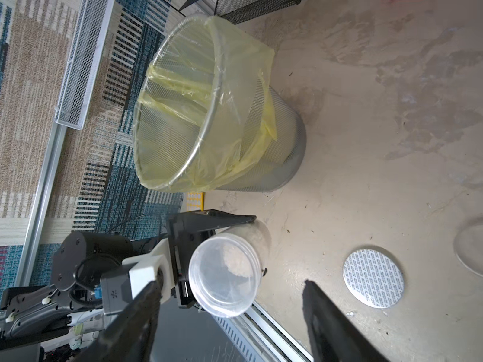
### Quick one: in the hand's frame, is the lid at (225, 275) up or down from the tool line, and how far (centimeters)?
It's 4.2 centimeters down in the gripper's frame.

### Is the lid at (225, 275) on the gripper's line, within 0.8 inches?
No.

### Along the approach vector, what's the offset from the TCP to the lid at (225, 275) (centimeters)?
The lid at (225, 275): 4.5 centimeters.

